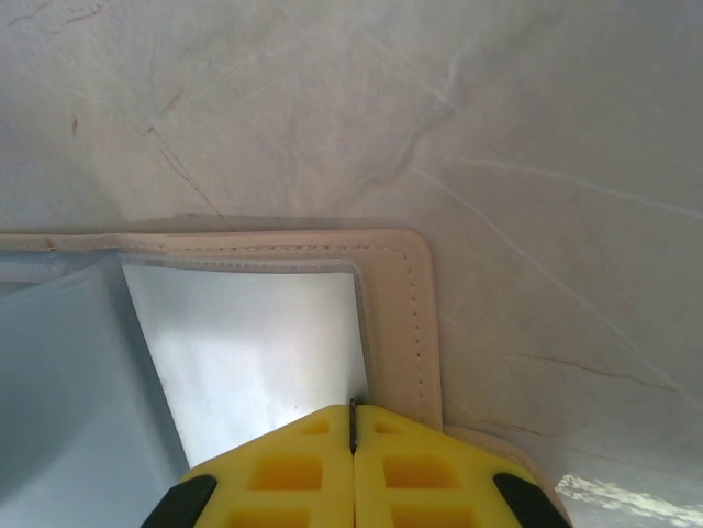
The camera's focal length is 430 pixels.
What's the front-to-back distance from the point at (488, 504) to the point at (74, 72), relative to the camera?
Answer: Estimated 3.7 centimetres.
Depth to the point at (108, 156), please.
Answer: Roughly 9.8 centimetres.
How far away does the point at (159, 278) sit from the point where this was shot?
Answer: Close to 10.2 centimetres.
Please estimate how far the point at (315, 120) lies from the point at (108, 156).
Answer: 5.5 centimetres or so.
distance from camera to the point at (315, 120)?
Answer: Estimated at 7.4 centimetres.
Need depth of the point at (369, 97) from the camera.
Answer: 6.9 centimetres from the camera.
